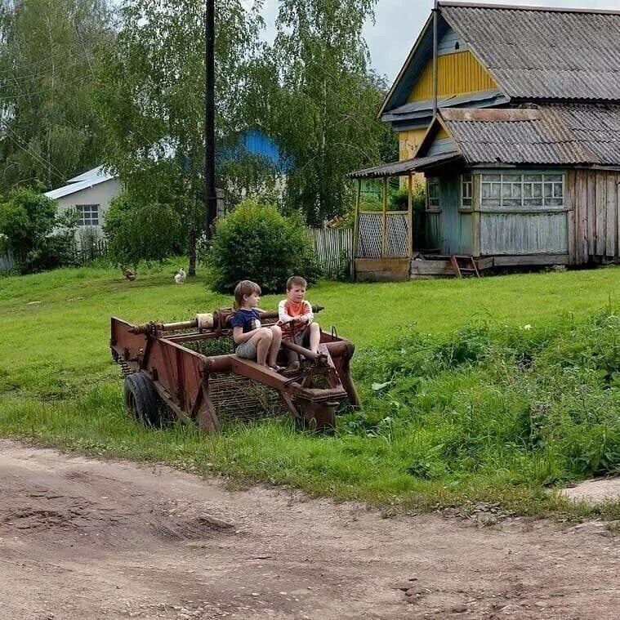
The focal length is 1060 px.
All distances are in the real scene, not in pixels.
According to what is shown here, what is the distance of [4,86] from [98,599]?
50.5m

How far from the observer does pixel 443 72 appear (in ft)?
103

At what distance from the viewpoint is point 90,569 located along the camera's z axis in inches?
237

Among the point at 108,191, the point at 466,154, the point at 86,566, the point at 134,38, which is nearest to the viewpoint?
the point at 86,566

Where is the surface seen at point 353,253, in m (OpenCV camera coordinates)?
(1.04, -1.35, 25.55)

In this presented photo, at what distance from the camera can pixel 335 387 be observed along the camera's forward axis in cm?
967

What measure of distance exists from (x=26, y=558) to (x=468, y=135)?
65.9 ft

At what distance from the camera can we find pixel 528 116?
26.0 meters

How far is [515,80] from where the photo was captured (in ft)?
89.3

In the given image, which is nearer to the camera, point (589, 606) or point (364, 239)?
point (589, 606)

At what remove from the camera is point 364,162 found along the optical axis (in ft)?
109

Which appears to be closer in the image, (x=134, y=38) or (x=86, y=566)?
(x=86, y=566)

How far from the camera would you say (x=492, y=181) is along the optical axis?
81.3 feet

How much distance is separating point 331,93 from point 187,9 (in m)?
4.94

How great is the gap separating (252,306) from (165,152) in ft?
71.9

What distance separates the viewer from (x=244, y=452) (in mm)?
8867

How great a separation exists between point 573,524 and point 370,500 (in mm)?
1600

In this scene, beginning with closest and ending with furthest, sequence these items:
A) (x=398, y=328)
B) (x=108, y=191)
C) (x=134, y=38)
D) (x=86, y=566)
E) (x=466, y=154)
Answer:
(x=86, y=566), (x=398, y=328), (x=466, y=154), (x=134, y=38), (x=108, y=191)

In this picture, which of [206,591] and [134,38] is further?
[134,38]

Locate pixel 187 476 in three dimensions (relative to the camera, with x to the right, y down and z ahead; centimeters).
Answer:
(-99, 134, 855)

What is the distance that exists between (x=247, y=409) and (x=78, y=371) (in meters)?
5.68

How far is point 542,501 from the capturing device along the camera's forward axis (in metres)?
6.91

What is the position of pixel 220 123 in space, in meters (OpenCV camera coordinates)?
(-2.70, -5.61, 32.00)
